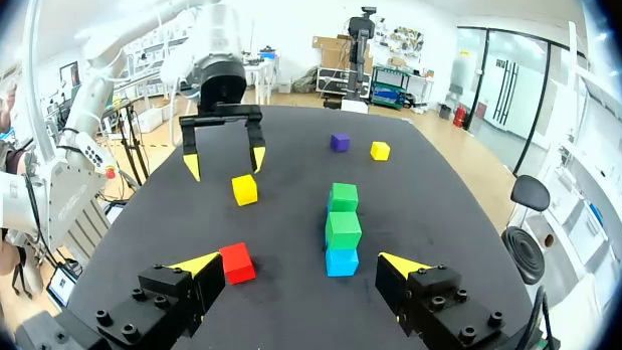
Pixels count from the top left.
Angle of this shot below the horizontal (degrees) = 34 degrees
